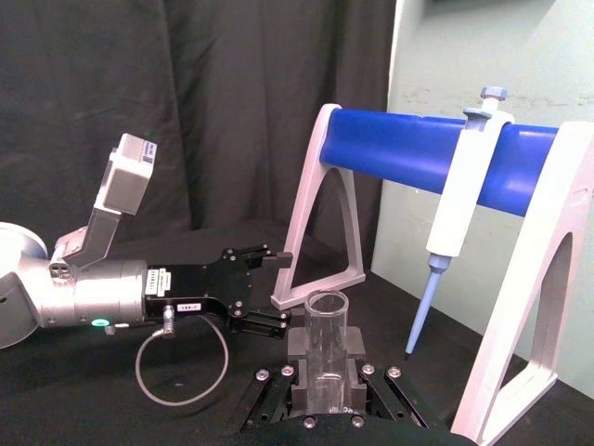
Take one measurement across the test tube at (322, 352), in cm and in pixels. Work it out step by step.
Actual span: about 1.5 cm
Edges: (306, 352), (346, 352)
Span in the image = 346 - 306 = 40 px
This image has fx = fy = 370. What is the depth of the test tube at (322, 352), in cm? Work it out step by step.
Distance = focal length * actual span / span in the image = 370 * 1.5 / 40 = 13.9 cm
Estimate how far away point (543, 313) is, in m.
0.354
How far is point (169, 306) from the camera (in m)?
0.332
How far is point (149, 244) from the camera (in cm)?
73.2
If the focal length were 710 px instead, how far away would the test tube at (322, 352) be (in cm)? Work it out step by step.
Distance = focal length * actual span / span in the image = 710 * 1.5 / 40 = 26.6 cm
